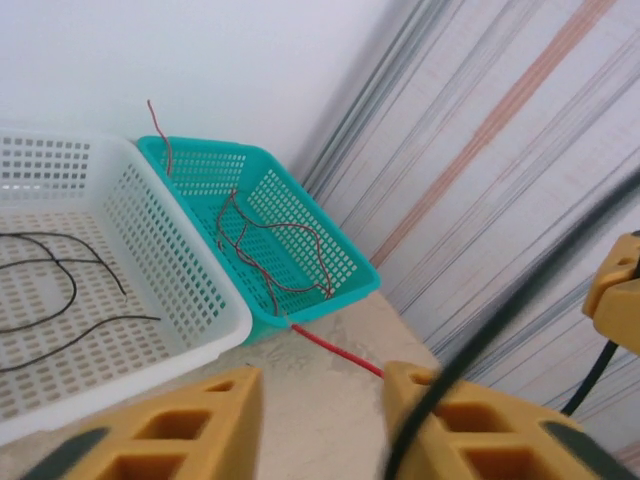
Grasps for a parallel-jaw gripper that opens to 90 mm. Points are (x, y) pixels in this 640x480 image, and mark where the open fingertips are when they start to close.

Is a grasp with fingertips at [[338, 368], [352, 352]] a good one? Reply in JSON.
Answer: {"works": true}

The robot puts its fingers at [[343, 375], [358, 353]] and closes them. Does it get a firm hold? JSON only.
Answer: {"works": true}

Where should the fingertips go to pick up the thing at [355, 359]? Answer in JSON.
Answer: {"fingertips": [[333, 368], [359, 355]]}

